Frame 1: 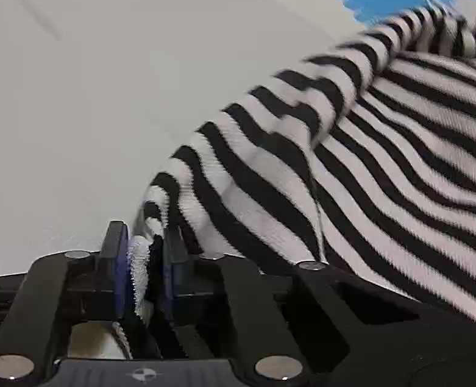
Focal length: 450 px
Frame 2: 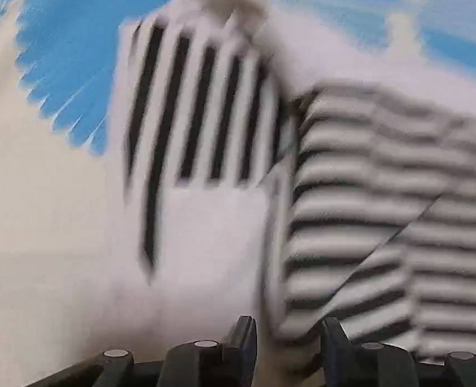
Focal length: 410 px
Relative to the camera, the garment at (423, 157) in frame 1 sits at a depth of 210mm.
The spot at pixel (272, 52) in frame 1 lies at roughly 271mm from the camera.
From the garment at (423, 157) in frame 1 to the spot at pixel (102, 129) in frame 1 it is 155mm.
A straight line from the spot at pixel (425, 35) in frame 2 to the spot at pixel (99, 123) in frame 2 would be 243mm long.
